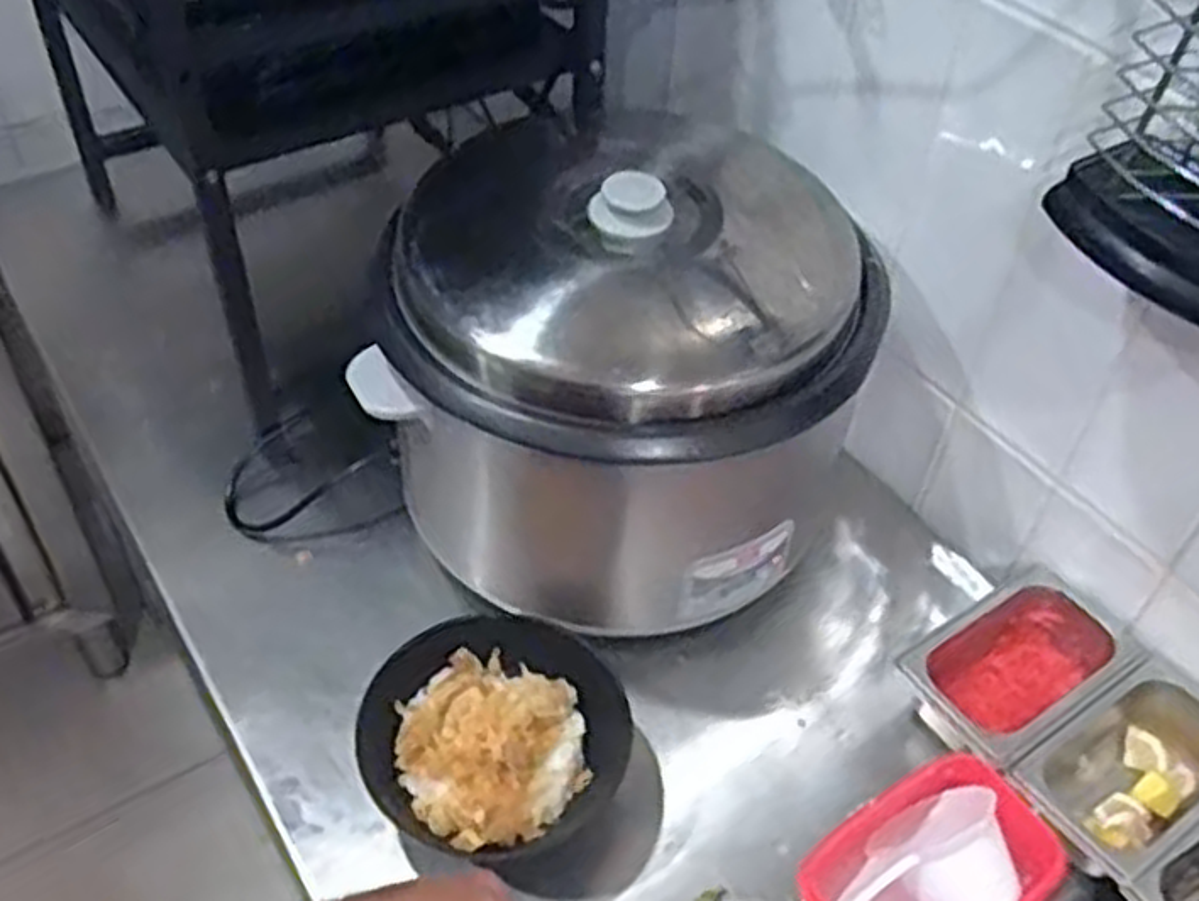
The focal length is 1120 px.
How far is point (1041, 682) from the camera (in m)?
0.814
